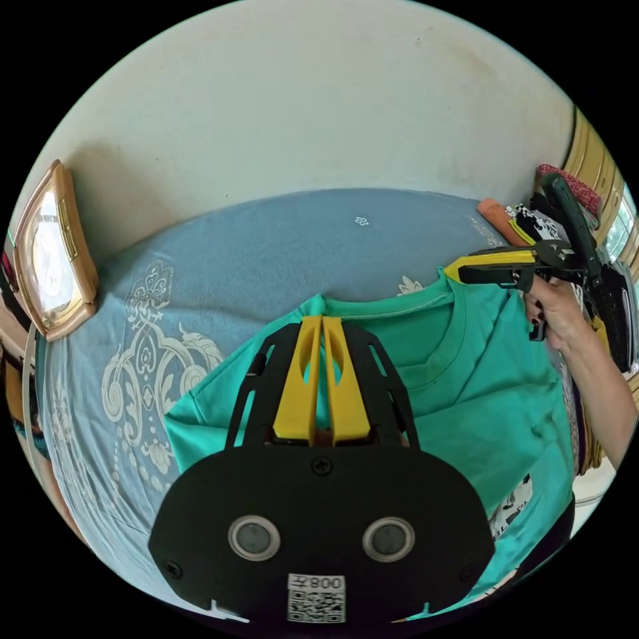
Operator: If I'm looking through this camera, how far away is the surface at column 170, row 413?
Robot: Approximately 162 millimetres.
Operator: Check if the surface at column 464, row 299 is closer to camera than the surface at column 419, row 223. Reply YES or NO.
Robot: YES.
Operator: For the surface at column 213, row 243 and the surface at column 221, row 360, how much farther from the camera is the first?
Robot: Approximately 81 millimetres.
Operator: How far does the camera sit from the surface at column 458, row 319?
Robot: Approximately 228 millimetres.
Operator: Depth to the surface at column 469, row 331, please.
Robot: Approximately 223 millimetres.
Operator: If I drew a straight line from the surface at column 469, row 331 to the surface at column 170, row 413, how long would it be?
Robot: Approximately 412 millimetres.
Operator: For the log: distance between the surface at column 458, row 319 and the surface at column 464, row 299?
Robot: Approximately 46 millimetres.
